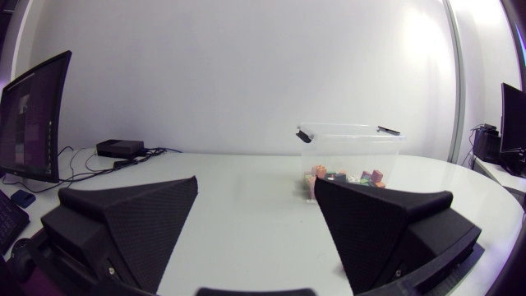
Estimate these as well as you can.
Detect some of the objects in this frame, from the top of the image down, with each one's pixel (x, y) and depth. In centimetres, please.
1. black electronic box: [128, 150], 65.6 cm
2. black cable: [149, 152], 74.3 cm
3. clear plastic storage box: [363, 154], 38.6 cm
4. orange toy block: [320, 171], 40.1 cm

